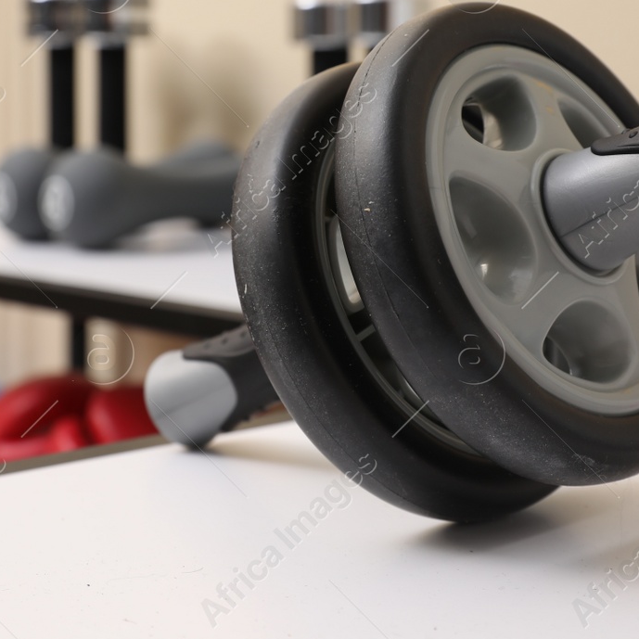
Query: Estimate the camera's range to the black rubber wheel at (x=434, y=282). Measure in m.
Result: Approximately 0.583m.
